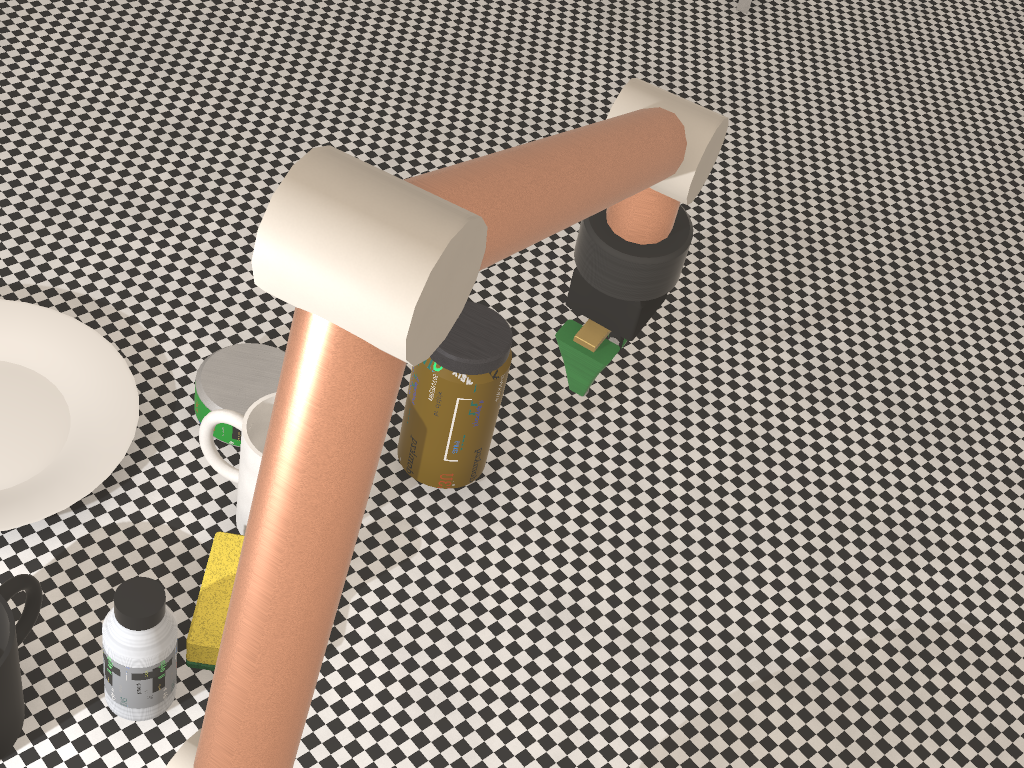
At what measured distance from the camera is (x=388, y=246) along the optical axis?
490 mm

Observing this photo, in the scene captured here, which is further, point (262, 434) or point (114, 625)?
point (262, 434)

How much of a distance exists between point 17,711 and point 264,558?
376 mm

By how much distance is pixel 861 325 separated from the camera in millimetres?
1312

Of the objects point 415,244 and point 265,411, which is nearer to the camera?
point 415,244

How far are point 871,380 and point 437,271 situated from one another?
0.843 metres

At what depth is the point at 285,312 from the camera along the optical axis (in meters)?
1.190

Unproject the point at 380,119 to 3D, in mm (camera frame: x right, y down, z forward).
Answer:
(-129, -259, 1402)

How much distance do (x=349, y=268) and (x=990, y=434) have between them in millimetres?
887

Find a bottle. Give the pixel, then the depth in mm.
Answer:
[140,651], 857 mm

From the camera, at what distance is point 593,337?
999 mm

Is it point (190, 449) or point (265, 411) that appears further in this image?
point (190, 449)

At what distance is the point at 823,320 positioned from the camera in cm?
130.8

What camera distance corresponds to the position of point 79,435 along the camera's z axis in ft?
3.449

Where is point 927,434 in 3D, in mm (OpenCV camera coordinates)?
(355, 43, 1226)

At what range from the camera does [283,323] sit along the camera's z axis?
1180mm

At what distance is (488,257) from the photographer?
0.580 metres

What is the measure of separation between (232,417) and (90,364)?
0.171 metres
